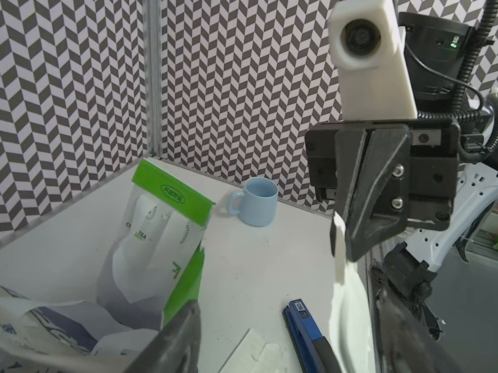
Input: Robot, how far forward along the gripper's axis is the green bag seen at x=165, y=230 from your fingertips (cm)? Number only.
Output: 19.0
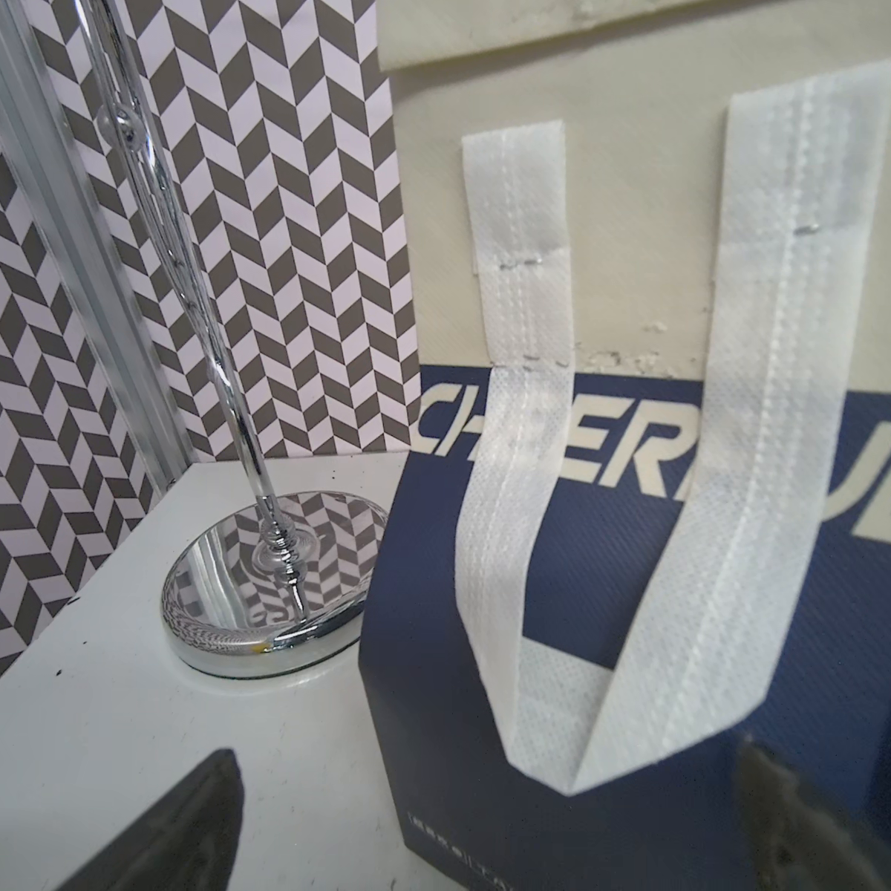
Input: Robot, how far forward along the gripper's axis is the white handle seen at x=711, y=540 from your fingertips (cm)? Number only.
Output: 2.6
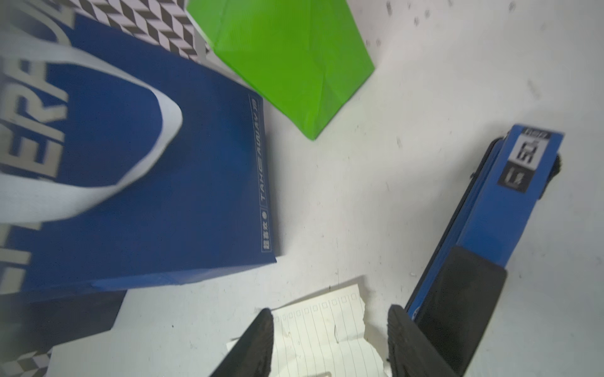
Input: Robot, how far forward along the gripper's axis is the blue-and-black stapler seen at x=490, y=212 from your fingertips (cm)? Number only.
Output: 4.1
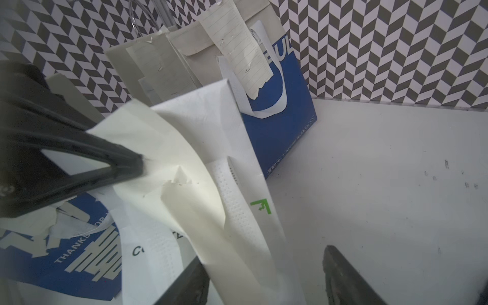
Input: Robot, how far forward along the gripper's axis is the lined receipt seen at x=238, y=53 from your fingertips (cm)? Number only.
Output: 26.8
